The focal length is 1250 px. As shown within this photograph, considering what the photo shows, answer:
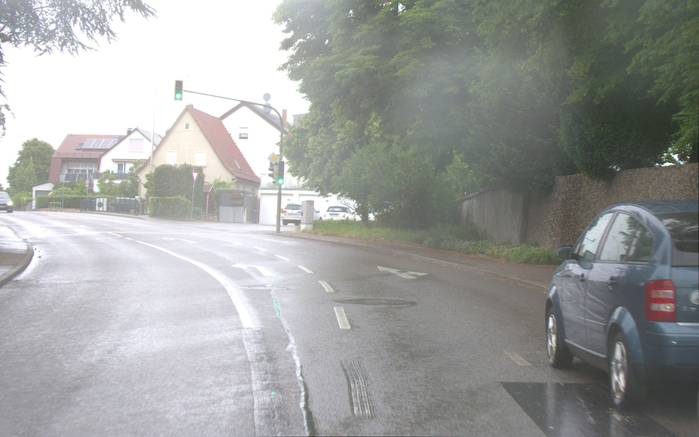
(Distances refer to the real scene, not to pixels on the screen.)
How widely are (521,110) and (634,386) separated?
24691 millimetres

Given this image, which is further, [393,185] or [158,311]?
[393,185]

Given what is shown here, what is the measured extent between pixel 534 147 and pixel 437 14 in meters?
4.63

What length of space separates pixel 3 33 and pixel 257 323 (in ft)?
56.2

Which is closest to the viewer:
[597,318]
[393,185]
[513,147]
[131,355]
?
[597,318]

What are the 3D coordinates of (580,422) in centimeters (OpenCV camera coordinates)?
(162, 144, 865)

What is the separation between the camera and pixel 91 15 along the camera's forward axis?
29.6 m

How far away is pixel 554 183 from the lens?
110ft

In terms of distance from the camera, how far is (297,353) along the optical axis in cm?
1246

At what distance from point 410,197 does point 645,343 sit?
138 feet

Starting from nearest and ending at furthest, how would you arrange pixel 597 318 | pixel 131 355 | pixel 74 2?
pixel 597 318 < pixel 131 355 < pixel 74 2

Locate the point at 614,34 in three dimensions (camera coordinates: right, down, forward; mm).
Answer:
(5118, -3409, 23883)

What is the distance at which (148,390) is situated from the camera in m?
9.91

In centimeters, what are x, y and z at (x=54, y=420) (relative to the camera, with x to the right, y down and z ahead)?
(-204, 142, 866)

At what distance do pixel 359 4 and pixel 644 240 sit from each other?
29.9m

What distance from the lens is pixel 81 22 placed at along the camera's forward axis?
29571 mm

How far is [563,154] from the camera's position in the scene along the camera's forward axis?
33.2m

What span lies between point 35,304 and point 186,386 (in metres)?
7.79

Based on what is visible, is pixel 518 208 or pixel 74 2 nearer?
pixel 74 2

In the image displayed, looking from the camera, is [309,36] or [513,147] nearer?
[513,147]

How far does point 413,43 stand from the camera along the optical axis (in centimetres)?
3645

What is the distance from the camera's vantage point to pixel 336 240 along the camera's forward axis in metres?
46.8

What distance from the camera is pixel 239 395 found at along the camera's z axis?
9.85 meters
